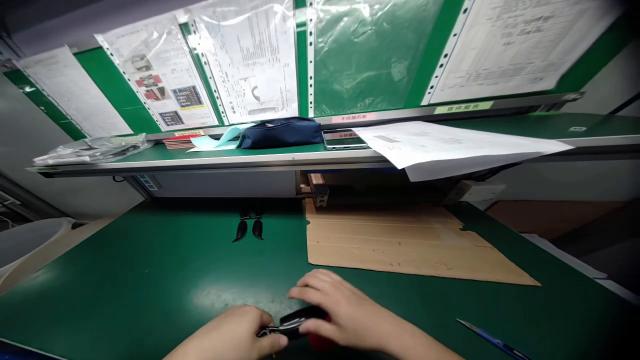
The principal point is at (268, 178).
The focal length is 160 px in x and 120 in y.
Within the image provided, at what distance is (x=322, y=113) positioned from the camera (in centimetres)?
43.5

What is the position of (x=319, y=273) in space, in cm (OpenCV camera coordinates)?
(9.9, 24.2, 30.3)

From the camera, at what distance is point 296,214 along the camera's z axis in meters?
0.661

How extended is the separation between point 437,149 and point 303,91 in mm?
332

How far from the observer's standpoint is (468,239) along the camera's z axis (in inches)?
19.03

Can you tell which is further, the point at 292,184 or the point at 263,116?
the point at 292,184

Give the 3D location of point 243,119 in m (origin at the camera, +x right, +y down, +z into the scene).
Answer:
(-0.075, -0.240, 0.484)

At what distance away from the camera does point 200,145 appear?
1.591ft

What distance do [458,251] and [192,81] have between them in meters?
0.972

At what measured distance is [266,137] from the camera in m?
0.355

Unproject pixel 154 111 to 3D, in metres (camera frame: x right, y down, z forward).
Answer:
(-0.369, -0.286, 0.510)

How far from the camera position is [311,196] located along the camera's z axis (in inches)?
29.63

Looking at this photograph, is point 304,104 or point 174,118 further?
point 174,118

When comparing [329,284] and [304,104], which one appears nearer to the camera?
[329,284]

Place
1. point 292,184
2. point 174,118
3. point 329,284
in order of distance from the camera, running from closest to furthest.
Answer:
1. point 329,284
2. point 174,118
3. point 292,184

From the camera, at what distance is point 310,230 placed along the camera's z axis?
1.834ft

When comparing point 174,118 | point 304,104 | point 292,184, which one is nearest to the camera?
point 304,104

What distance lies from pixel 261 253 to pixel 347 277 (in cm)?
25.7

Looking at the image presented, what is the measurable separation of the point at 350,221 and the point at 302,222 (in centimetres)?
17.2

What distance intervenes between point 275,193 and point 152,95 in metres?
0.650

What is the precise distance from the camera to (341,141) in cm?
48.8

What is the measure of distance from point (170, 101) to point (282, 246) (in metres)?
0.699

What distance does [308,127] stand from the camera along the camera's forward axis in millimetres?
342
